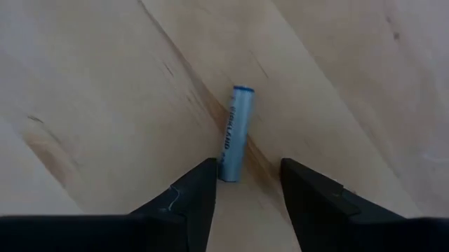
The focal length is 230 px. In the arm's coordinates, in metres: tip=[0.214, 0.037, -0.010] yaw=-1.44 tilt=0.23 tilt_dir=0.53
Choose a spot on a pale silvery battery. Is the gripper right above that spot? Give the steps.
Pale silvery battery: pixel (235, 133)
Spot straight below the gripper: (248, 165)
Error right in the picture ≈ -0.006 m
Error up in the picture ≈ 0.017 m
Picture right, in the arm's axes = (cos(yaw), sin(yaw)) = (cos(-1.44), sin(-1.44)) = (0.130, -0.991)
Picture up, in the arm's axes = (-sin(yaw), cos(yaw)) = (0.991, 0.130)
Move = error right × picture right + error up × picture up = -0.006 × (0.130, -0.991) + 0.017 × (0.991, 0.130) = (0.016, 0.008) m
Target = tip + move = (0.214, 0.037) + (0.016, 0.008) = (0.230, 0.045) m
Length of the move = √(0.016² + 0.008²) = 0.018 m
Lined up (within 0.02 m)? 0.018 < 0.02, so yes
